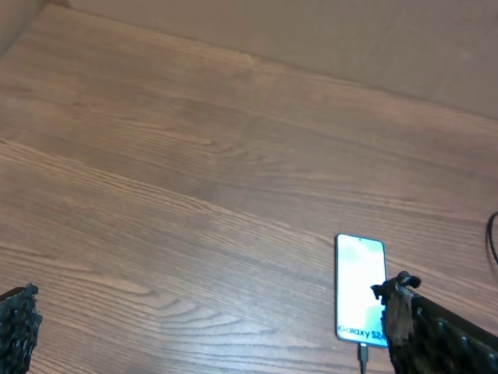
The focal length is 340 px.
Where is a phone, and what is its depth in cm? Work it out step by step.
Location: (360, 250)
Edge pixels: (360, 237), (361, 342)
Size in pixels = sqrt((361 - 360)**2 + (342 - 237)**2) = 105 px
Real size ~ 15.6 cm
Distance = focal length * real size / size in pixels = 340 * 15.6 / 105 = 50.5 cm
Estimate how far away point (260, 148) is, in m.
0.617
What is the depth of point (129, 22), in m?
0.759
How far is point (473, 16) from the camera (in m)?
0.562
